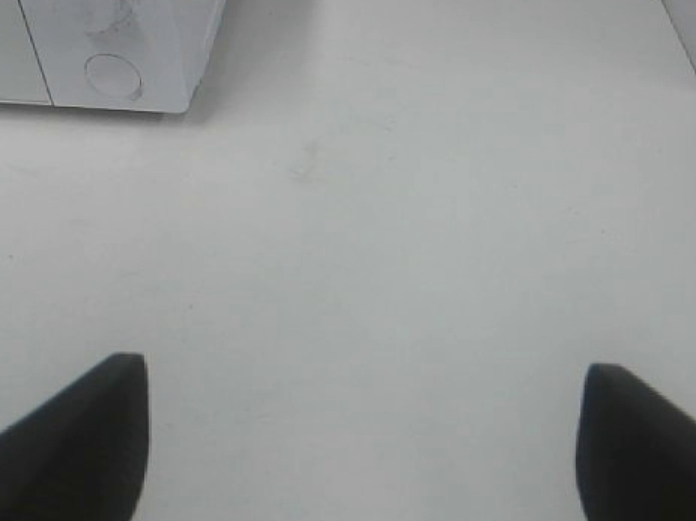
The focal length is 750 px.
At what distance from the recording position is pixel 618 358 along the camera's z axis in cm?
42.0

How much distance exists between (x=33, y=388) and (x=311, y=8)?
39.3cm

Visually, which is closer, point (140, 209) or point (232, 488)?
point (232, 488)

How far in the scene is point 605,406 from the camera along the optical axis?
0.113 meters

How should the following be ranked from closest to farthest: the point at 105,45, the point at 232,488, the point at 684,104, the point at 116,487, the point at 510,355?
the point at 116,487 → the point at 232,488 → the point at 510,355 → the point at 105,45 → the point at 684,104

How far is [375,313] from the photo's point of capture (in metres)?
0.435

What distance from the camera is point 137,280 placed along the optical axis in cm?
44.8

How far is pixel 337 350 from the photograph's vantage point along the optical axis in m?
0.419

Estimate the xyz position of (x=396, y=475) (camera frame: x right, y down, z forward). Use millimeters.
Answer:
(24, 104, 374)

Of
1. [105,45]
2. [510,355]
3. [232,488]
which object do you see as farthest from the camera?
[105,45]

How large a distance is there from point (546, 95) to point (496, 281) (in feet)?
0.642

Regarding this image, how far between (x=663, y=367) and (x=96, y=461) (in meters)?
0.382

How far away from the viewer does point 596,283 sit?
1.490 ft

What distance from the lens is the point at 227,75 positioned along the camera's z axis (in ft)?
1.890

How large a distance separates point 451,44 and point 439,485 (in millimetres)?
379

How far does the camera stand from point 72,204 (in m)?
0.486

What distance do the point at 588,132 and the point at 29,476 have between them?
20.52 inches

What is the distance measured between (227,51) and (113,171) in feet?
0.501

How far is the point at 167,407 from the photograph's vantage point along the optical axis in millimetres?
396

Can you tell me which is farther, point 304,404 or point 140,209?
point 140,209

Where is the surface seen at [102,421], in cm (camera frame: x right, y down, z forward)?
(-3.1, 2.0, 9.8)

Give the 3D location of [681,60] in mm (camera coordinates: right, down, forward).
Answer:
(275, -165, 606)

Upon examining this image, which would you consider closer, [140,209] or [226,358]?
[226,358]
